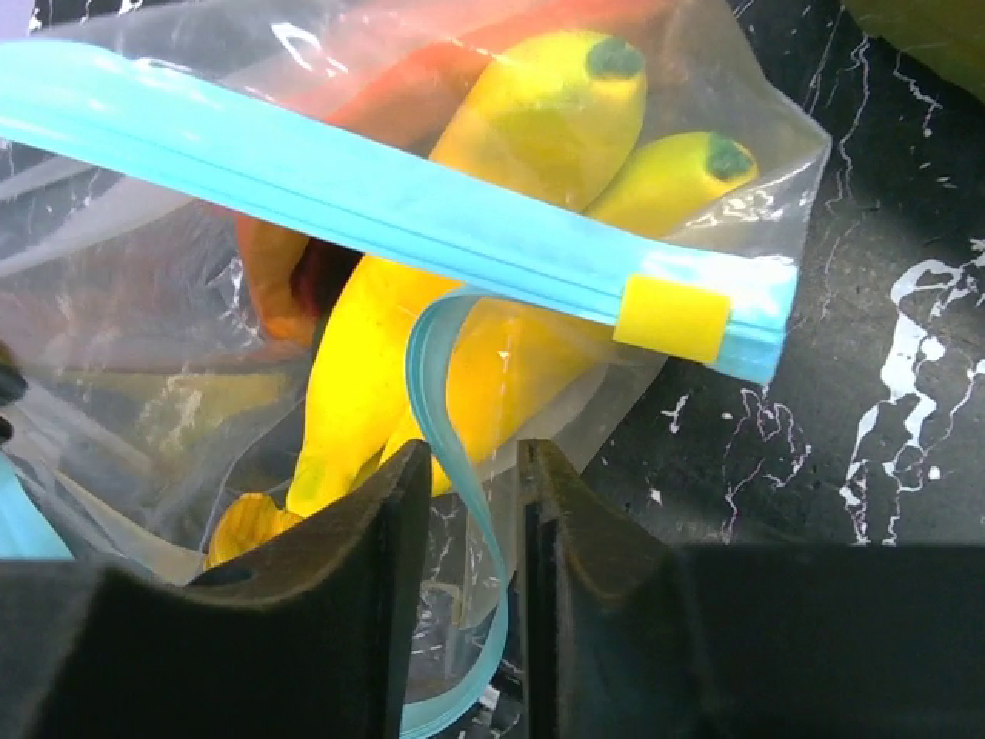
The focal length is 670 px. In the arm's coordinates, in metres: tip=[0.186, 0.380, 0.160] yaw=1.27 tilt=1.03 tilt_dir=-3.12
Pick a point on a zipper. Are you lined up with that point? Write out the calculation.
Zipper: at (237, 153)
Going straight down, the gripper lands at: (637, 439)
Gap right in the image ≈ 0.012 m (as if seen from straight overhead; perspective puts the point's pixel left of the landing spot)
Gap up in the image ≈ 0.037 m
Image right, in the arm's axes = (cos(yaw), sin(yaw)) = (cos(1.27), sin(1.27)) = (0.296, 0.955)
Image up, in the arm's axes = (-sin(yaw), cos(yaw)) = (-0.955, 0.296)
Move = gap right * image right + gap up * image up = 0.012 * (0.296, 0.955) + 0.037 * (-0.955, 0.296) = (-0.032, 0.022) m
New position = tip + move = (0.186, 0.380) + (-0.032, 0.022) = (0.154, 0.402) m
Length of the move = sqrt((-0.032)^2 + 0.022^2) = 0.039 m
Lined up (within 0.02 m)? 0.039 >= 0.02, so no
